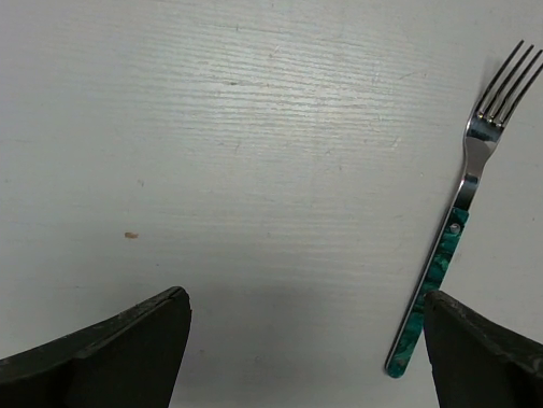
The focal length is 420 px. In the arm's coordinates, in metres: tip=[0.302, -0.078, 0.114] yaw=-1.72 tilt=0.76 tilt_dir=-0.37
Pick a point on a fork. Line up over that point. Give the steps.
Fork: pixel (491, 113)
Spot straight below the gripper: (276, 254)
Gap right in the picture ≈ 0.133 m
Gap up in the picture ≈ 0.086 m
Picture right, in the arm's axes = (cos(yaw), sin(yaw)) = (cos(-1.72), sin(-1.72)) = (-0.149, -0.989)
Picture up, in the arm's axes = (-sin(yaw), cos(yaw)) = (0.989, -0.149)
Move = gap right × picture right + gap up × picture up = 0.133 × (-0.149, -0.989) + 0.086 × (0.989, -0.149) = (0.065, -0.144) m
Goal = tip + move = (0.302, -0.078) + (0.065, -0.144) = (0.367, -0.222) m
Length of the move = √(0.065² + (-0.144)²) = 0.158 m
Already lined up (within 0.02 m)? 0.158 ≥ 0.02, so no
